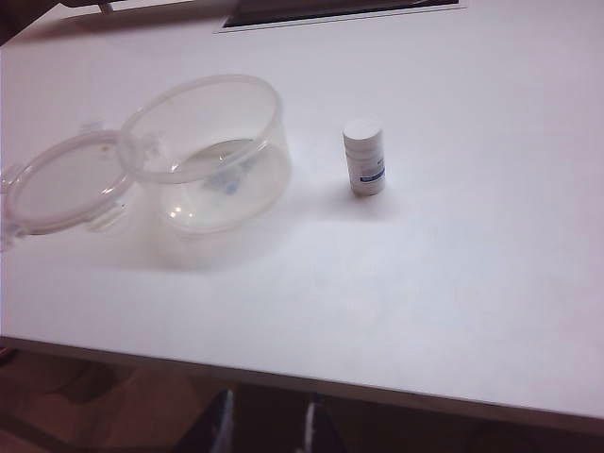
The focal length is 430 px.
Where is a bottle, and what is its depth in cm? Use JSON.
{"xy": [363, 131], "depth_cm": 34.9}
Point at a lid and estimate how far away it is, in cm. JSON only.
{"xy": [74, 181], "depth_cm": 49.1}
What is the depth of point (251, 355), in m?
0.304
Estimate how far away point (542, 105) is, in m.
0.427
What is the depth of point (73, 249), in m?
0.418
